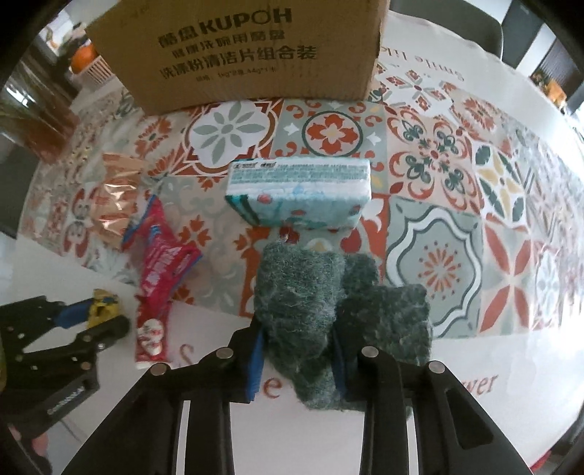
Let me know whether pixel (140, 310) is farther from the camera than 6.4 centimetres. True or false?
True
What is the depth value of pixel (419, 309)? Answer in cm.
It's 10.6 centimetres away.
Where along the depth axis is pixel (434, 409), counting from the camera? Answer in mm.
I'd say 47 millimetres.
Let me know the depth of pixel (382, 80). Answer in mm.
It's about 177 millimetres away.
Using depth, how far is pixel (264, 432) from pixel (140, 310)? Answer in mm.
130 millimetres or so.
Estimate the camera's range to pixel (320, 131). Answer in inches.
It's about 6.6 inches away.
